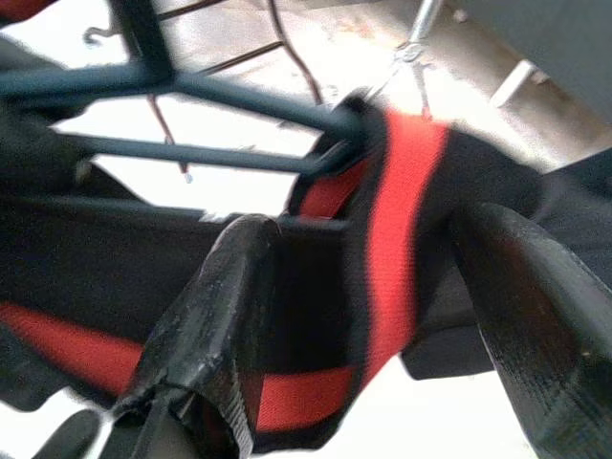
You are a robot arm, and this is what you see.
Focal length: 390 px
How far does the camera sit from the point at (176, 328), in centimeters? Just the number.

6.1

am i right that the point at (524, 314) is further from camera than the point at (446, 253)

no

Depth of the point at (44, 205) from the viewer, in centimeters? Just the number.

11.1

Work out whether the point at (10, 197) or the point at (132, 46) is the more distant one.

point at (10, 197)

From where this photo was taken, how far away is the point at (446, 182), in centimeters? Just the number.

9.7

